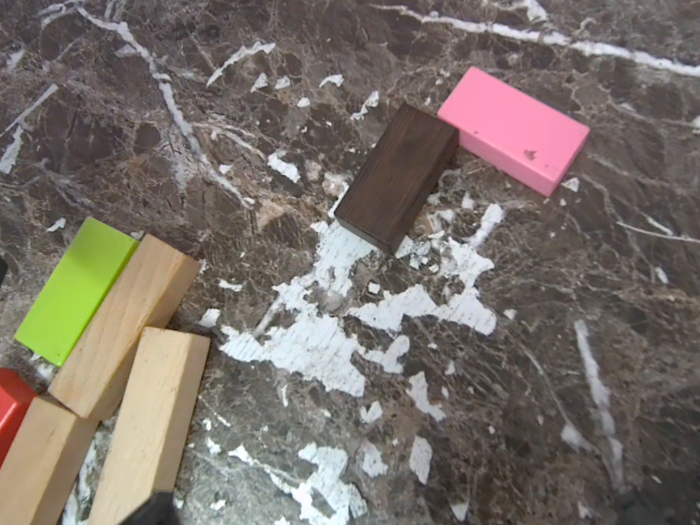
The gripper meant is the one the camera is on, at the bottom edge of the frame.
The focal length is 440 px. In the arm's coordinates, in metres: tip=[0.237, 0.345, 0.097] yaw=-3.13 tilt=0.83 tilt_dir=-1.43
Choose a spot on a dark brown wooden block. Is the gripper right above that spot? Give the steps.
Dark brown wooden block: pixel (384, 199)
Where the gripper would land: (427, 484)
Error right in the image: about -0.016 m
Error up in the image: about 0.106 m
Image right, in the arm's axes = (cos(yaw), sin(yaw)) = (cos(-3.13), sin(-3.13)) = (-1.000, -0.012)
Image up, in the arm's axes = (-sin(yaw), cos(yaw)) = (0.012, -1.000)
Move = error right * image right + error up * image up = -0.016 * (-1.000, -0.012) + 0.106 * (0.012, -1.000) = (0.017, -0.106) m
Target = tip + move = (0.237, 0.345) + (0.017, -0.106) = (0.254, 0.239) m
Distance to move = sqrt(0.017^2 + (-0.106)^2) = 0.107 m
Lined up (within 0.02 m)? 0.107 >= 0.02, so no
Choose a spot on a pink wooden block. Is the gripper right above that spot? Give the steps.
Pink wooden block: pixel (516, 133)
Where the gripper would land: (427, 484)
Error right in the image: about 0.043 m
Error up in the image: about 0.133 m
Image right, in the arm's axes = (cos(yaw), sin(yaw)) = (cos(-3.13), sin(-3.13)) = (-1.000, -0.012)
Image up, in the arm's axes = (-sin(yaw), cos(yaw)) = (0.012, -1.000)
Move = error right * image right + error up * image up = 0.043 * (-1.000, -0.012) + 0.133 * (0.012, -1.000) = (-0.041, -0.134) m
Target = tip + move = (0.237, 0.345) + (-0.041, -0.134) = (0.196, 0.211) m
Distance to move = sqrt((-0.041)^2 + (-0.134)^2) = 0.140 m
Lined up (within 0.02 m)? 0.140 >= 0.02, so no
